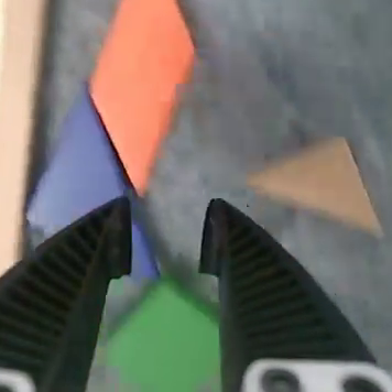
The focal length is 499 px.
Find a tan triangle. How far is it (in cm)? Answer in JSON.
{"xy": [323, 184], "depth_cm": 16.5}
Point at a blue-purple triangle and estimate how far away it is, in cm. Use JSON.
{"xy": [73, 180], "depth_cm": 16.2}
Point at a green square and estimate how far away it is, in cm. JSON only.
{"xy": [164, 340], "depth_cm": 17.4}
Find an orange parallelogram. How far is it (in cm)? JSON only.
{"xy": [142, 65], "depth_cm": 15.3}
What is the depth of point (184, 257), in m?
0.175
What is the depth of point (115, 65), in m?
0.153
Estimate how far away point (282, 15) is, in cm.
15.6
